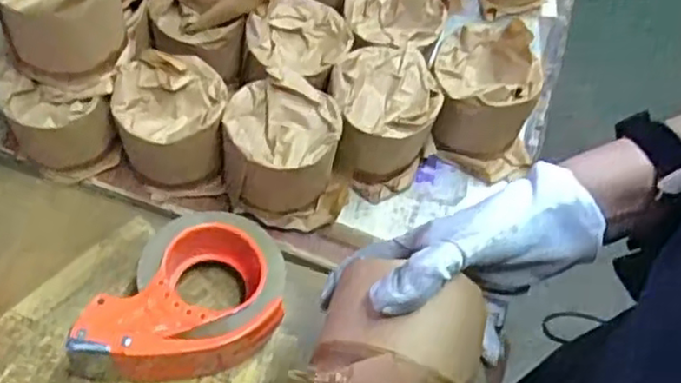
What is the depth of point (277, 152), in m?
0.549
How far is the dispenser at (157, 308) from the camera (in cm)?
53.1
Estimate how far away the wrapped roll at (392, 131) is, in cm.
62.0
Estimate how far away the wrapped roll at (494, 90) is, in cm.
62.5
